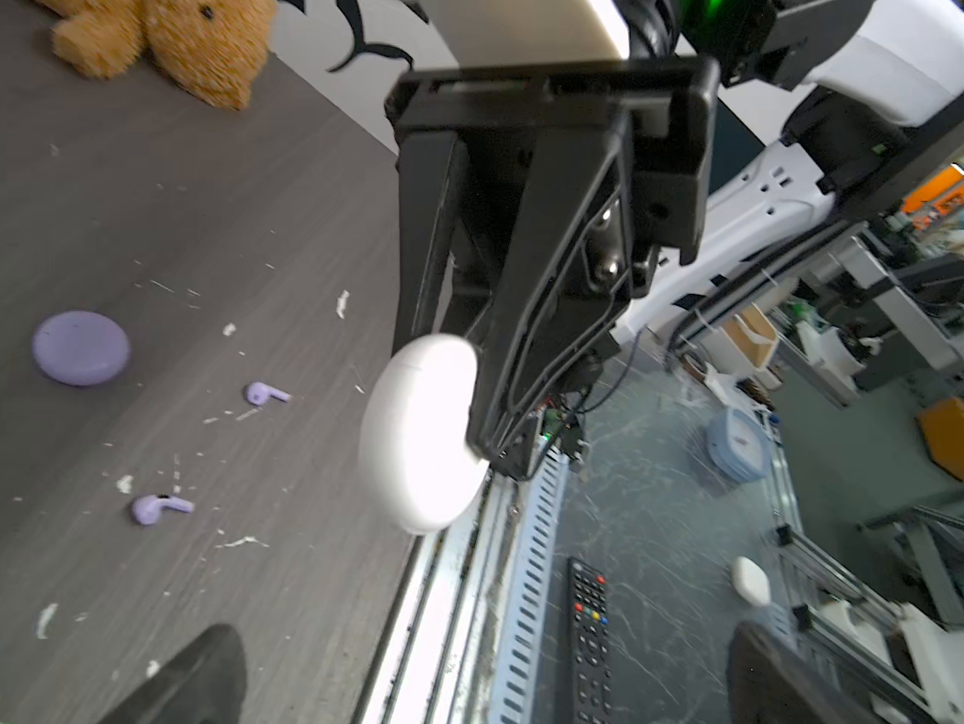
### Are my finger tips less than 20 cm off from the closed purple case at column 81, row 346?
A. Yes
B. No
B

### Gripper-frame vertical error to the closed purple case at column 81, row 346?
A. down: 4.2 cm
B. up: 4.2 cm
A

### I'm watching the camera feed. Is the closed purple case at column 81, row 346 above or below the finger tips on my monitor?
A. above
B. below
A

